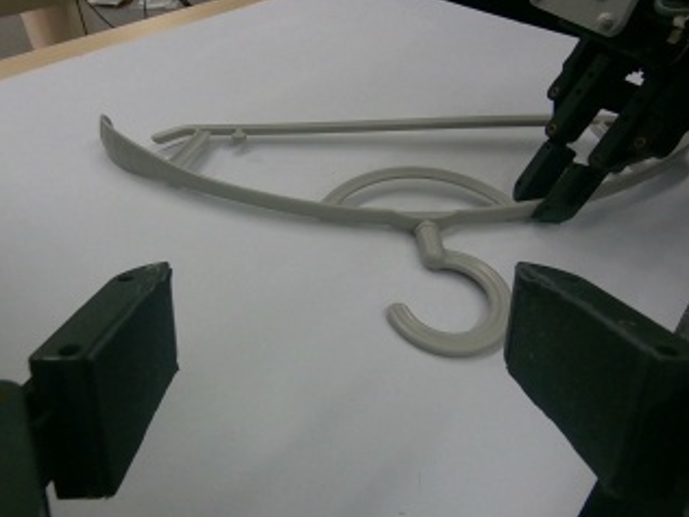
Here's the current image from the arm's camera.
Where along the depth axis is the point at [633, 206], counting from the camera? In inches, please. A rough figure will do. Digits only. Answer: 13
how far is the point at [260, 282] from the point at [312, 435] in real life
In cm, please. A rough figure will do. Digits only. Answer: 9
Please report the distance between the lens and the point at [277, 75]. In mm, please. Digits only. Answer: 421
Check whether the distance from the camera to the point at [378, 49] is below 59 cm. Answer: Yes
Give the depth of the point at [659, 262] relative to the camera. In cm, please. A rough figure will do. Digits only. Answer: 29
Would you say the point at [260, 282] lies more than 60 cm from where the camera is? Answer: No
